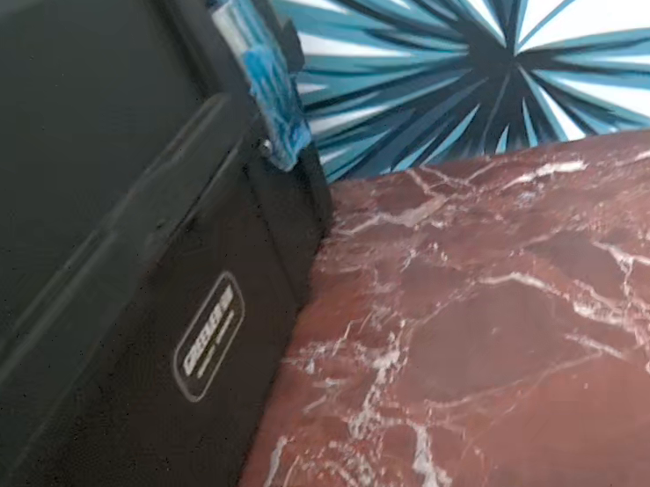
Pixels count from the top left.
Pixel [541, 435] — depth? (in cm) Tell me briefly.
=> The estimated depth of pixel [541, 435] from the camera is 21.8cm.
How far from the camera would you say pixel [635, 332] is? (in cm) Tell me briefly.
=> The scene depth at pixel [635, 332] is 24.2cm.
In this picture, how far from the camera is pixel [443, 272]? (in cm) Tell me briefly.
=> Measured from the camera, pixel [443, 272] is 33.1cm away.
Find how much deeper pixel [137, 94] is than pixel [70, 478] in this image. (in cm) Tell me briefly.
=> Along the depth axis, pixel [137, 94] lies beyond pixel [70, 478] by 7.3cm.
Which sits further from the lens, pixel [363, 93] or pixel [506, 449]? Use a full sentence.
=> Looking at pixel [506, 449] and pixel [363, 93], the one further back is pixel [363, 93].
